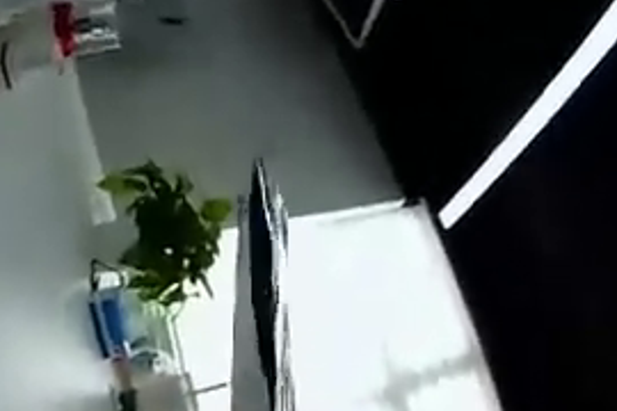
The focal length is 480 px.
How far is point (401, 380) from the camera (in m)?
2.68
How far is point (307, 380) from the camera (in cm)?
257.9
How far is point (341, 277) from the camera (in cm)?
286.2
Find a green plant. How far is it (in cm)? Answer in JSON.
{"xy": [172, 252], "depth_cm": 120.4}
